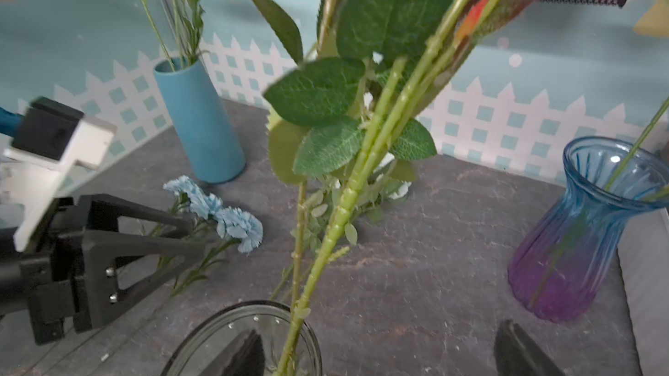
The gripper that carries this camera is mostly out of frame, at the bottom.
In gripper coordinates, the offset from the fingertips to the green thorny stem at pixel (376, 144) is 0.0 inches to the right, 1.6 inches up and 2.4 inches forward.
